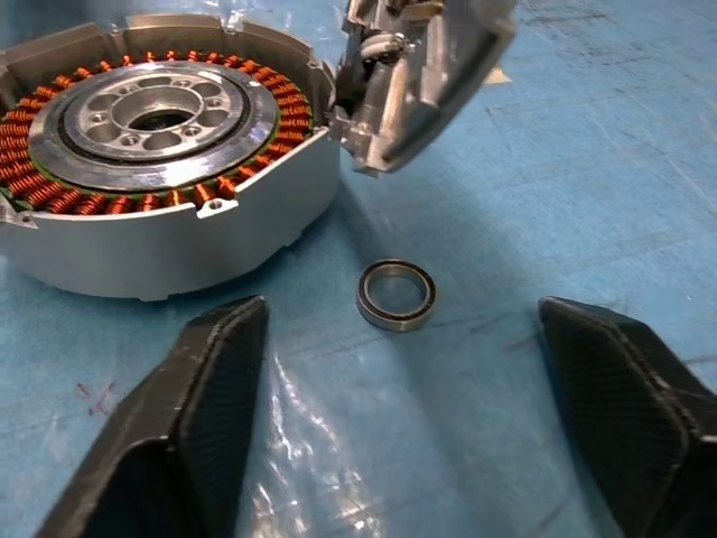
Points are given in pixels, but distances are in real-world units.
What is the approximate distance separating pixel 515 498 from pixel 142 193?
0.332ft

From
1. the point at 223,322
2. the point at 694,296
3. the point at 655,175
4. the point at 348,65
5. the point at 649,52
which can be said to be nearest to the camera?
the point at 223,322

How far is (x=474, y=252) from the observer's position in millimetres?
126

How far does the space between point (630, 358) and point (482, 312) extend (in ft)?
0.150

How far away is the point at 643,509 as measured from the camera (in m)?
0.065

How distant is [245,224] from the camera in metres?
0.098

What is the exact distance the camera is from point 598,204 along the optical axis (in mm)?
143

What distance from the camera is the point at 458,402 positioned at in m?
0.098

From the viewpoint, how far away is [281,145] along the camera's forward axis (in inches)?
4.37

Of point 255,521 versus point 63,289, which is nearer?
point 255,521

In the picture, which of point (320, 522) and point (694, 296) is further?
point (694, 296)

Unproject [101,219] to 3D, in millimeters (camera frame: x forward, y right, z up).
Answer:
(83, -48, 10)

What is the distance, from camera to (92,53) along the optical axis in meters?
0.131

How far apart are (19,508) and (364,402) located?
2.65 inches

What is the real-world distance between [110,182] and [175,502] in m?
0.072

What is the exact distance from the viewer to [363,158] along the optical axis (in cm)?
9.0

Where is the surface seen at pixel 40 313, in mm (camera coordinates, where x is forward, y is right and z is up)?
(106, -77, -10)

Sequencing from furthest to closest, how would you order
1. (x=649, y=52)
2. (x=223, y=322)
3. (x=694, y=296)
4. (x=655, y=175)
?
(x=649, y=52), (x=655, y=175), (x=694, y=296), (x=223, y=322)

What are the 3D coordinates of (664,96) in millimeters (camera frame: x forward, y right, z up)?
(195, 138, 78)

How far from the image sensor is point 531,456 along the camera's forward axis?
0.090 metres

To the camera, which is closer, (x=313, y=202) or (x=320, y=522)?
(x=320, y=522)

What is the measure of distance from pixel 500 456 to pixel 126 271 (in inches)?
3.47

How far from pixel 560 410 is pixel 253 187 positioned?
0.082m
